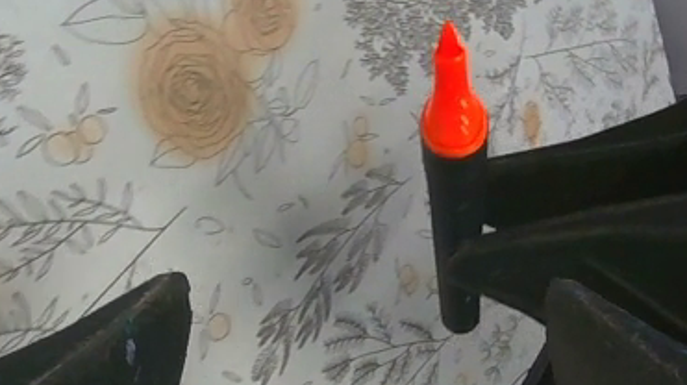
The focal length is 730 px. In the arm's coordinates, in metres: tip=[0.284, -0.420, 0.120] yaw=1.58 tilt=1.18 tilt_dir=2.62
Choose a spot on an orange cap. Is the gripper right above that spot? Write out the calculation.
Orange cap: at (454, 124)
Where the gripper would land: (114, 276)
Offset right in the picture ≈ 0.029 m
Offset up in the picture ≈ 0.038 m
Picture right, in the arm's axes = (cos(yaw), sin(yaw)) = (cos(1.58), sin(1.58)) = (-0.009, 1.000)
Picture up, in the arm's axes = (-sin(yaw), cos(yaw)) = (-1.000, -0.009)
Move = offset right × picture right + offset up × picture up = 0.029 × (-0.009, 1.000) + 0.038 × (-1.000, -0.009) = (-0.038, 0.029) m
New position = tip + move = (0.284, -0.420) + (-0.038, 0.029) = (0.246, -0.391) m
Distance to move = √((-0.038)² + 0.029²) = 0.048 m
Lined up (within 0.02 m)? 0.048 ≥ 0.02, so no
